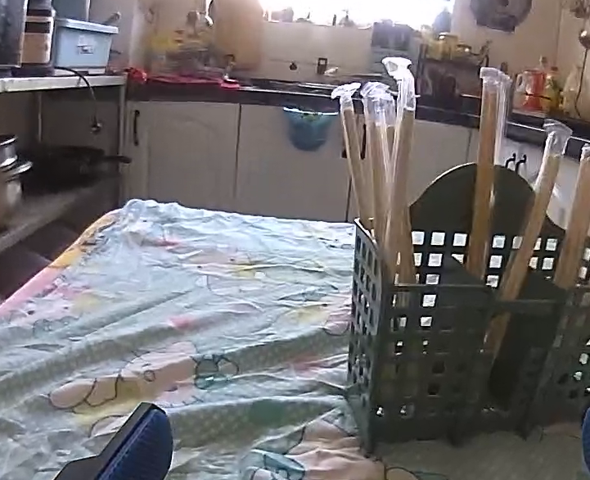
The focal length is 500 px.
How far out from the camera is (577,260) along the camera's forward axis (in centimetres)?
31.2

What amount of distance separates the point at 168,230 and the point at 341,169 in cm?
119.3

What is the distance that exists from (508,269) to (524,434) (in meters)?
0.110

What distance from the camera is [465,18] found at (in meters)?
2.077

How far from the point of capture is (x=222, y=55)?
2111 mm

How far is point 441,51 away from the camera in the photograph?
2063 millimetres

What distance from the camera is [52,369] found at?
32.4cm

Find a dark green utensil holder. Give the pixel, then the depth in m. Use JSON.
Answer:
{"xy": [452, 342], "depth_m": 0.261}

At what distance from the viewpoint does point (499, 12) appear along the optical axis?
204.0 cm

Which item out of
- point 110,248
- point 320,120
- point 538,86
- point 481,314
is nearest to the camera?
point 481,314

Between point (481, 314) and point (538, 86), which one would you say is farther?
point (538, 86)

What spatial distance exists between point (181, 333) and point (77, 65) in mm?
1336

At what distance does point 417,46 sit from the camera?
2123mm

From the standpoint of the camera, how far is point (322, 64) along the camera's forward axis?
214.3cm

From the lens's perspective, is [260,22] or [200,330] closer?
[200,330]

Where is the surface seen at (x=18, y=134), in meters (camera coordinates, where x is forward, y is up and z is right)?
(1.602, 0.386, -1.008)

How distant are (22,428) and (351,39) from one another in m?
2.178

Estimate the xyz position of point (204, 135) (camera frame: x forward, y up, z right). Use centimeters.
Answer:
(173.7, 36.6, -32.4)
